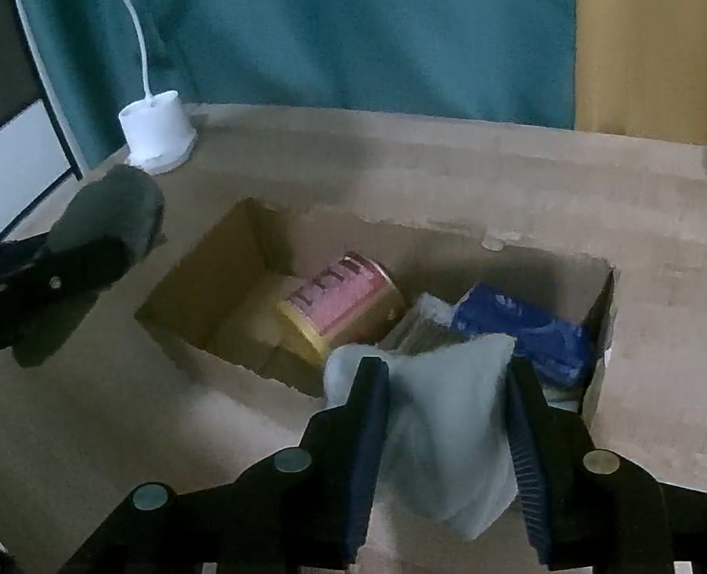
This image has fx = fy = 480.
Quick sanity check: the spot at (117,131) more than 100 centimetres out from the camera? no
